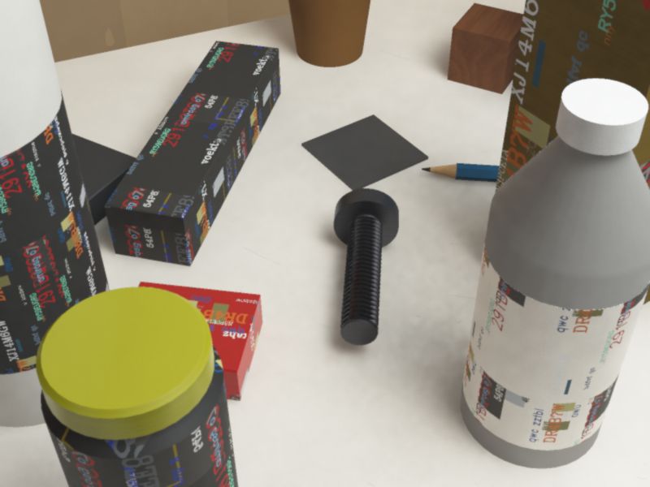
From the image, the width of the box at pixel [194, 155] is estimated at 59mm.
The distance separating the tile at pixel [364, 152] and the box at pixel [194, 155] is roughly 123mm.
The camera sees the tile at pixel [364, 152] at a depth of 591mm.
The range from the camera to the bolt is 489mm.
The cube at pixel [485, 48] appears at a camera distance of 630mm.
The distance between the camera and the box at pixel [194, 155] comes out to 528mm.
